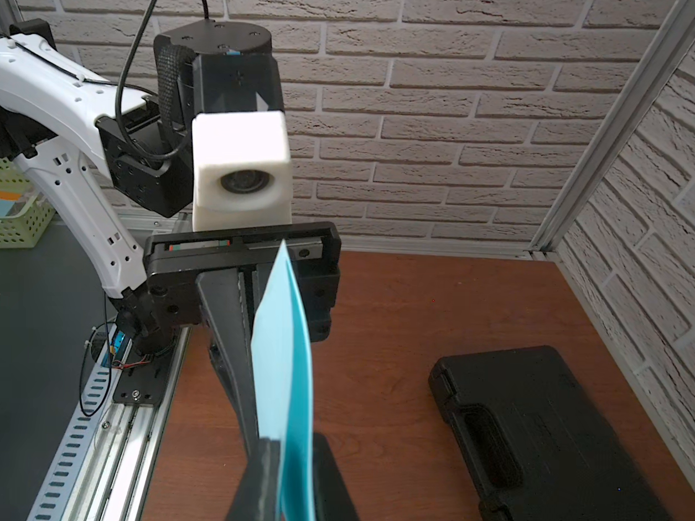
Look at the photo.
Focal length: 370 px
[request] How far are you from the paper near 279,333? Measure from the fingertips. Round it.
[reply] 3 centimetres.
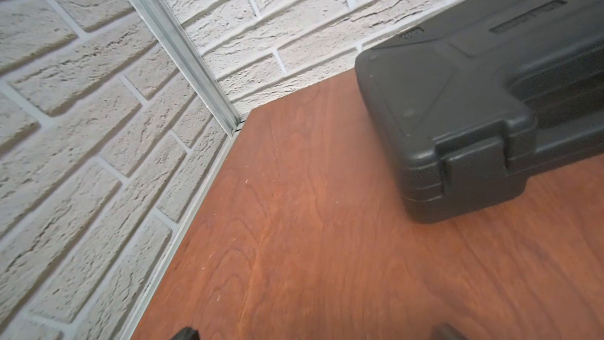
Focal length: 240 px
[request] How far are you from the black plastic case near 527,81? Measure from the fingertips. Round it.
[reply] 18 centimetres.
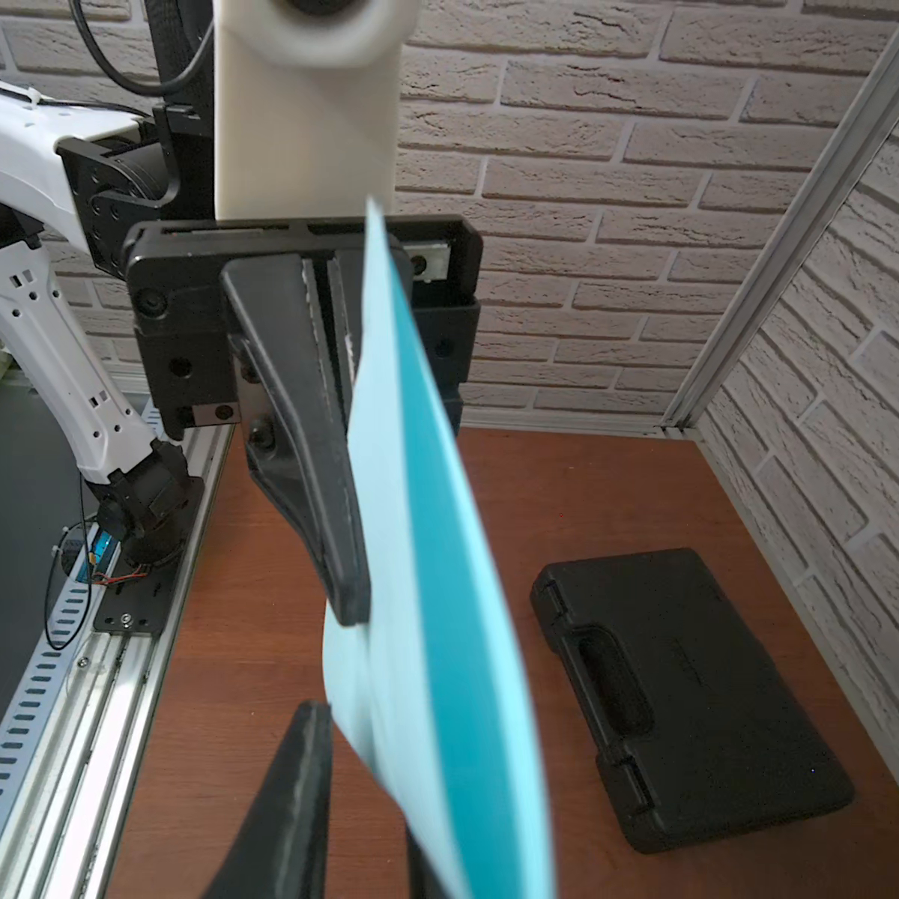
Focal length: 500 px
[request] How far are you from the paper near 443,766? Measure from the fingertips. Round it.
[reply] 4 centimetres.
